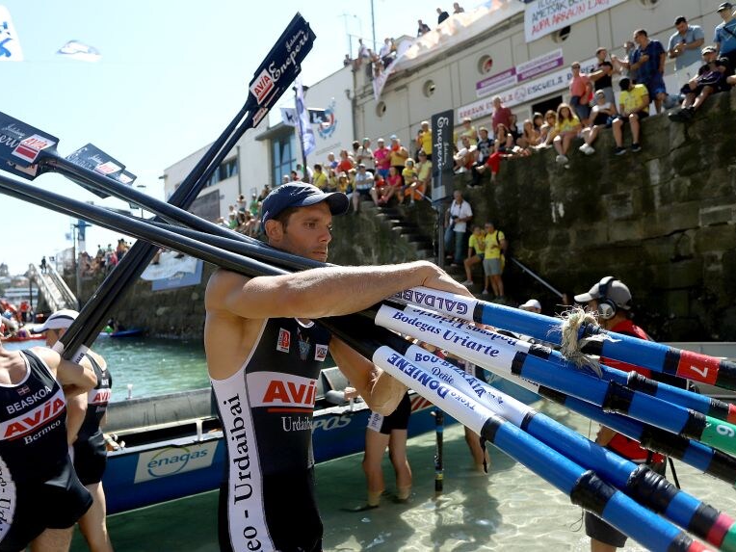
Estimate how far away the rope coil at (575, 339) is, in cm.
149.0
